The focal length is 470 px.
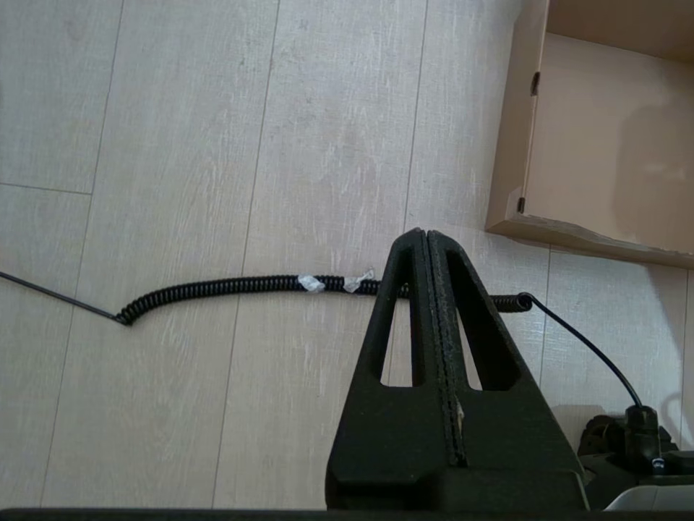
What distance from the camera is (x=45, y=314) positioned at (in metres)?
0.650

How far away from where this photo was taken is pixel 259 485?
2.029 ft

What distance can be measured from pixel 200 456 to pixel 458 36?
2.245 ft

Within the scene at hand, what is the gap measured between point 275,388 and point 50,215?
1.251ft

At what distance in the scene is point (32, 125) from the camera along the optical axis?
2.208 ft

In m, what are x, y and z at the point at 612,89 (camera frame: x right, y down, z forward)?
(0.386, -0.249, 0.653)

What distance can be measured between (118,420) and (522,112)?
2.143ft

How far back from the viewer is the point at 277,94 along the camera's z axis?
674 mm

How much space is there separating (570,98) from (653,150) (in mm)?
143

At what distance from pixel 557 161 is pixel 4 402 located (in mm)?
810

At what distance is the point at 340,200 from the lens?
2.161ft

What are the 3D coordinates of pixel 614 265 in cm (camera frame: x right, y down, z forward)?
(38.0, 0.8, 63.8)

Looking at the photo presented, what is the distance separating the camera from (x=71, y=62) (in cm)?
68.0

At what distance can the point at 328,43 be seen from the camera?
0.679 meters

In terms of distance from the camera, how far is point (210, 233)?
0.657 m

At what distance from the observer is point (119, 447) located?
24.81 inches

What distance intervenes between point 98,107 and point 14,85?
0.377 feet

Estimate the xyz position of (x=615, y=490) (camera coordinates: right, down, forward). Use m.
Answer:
(0.217, 0.187, 0.359)
